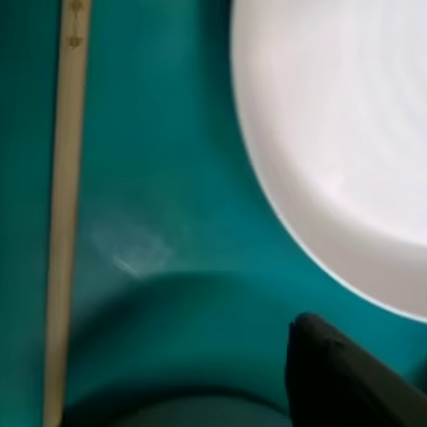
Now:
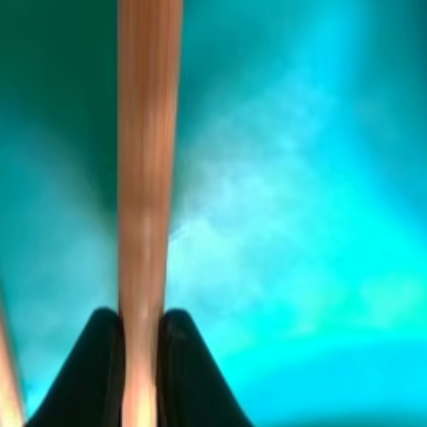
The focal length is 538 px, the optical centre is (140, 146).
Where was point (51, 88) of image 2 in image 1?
[20, 106]
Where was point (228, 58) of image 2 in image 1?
[124, 84]
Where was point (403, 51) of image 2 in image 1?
[222, 77]
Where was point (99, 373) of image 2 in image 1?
on the gripper
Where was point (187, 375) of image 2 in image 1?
on the gripper
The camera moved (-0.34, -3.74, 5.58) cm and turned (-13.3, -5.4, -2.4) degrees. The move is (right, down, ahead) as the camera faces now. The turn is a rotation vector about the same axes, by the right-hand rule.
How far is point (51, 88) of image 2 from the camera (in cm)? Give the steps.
In image 1: (20, 106)
Lens distortion: small
Without the rotation = (20, 106) rotated by (13.3, 5.4, 2.4) degrees = (73, -27)
Disparity in y = -27 - 88 = -115 px
Pixels from centre = -27 - 146 = -173 px
Depth = (focal length · move down - pixels from centre · move ahead) / disparity = (538 · (-3.74) - (-173) · 5.58) / (-115) = (-2012.12 - (-965.34)) / (-115) = -1046.78 / (-115) = 9.1 cm
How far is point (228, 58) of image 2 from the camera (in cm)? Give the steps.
In image 1: (124, 84)
Lens distortion: small
Without the rotation = (124, 84) rotated by (13.3, 5.4, 2.4) degrees = (181, -48)
Disparity in y = -48 - 58 = -106 px
Pixels from centre = -48 - 146 = -194 px
Depth = (focal length · move down - pixels from centre · move ahead) / disparity = (538 · (-3.74) - (-194) · 5.58) / (-106) = (-2012.12 - (-1082.52)) / (-106) = -929.6 / (-106) = 8.8 cm
